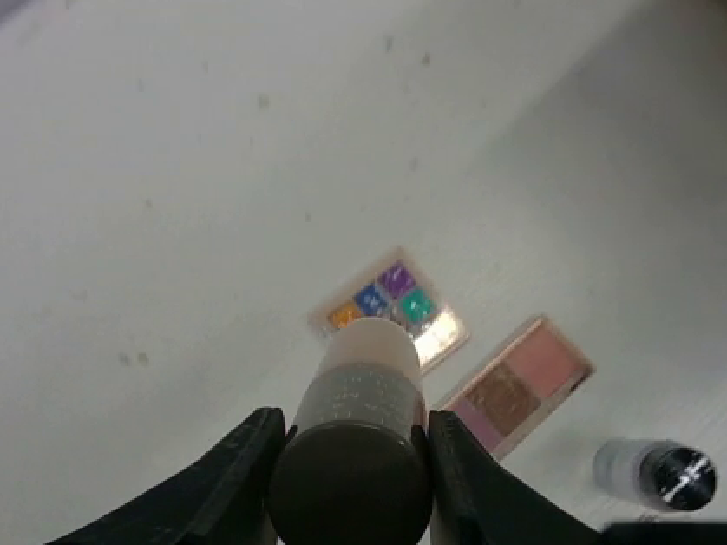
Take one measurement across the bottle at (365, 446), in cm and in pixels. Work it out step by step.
Physical size ≈ 2.3 cm
Opposite edges: (285, 446), (422, 446)
Size in the image = 422 − 285 = 137 px
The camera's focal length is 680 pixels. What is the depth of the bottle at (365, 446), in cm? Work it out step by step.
Distance = focal length × physical size ÷ size in the image = 680 × 2.3 ÷ 137 = 11.4 cm
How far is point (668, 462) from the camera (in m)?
0.311
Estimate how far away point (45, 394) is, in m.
0.413
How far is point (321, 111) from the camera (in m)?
0.432
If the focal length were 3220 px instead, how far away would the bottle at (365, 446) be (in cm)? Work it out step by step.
Distance = focal length × physical size ÷ size in the image = 3220 × 2.3 ÷ 137 = 54.1 cm
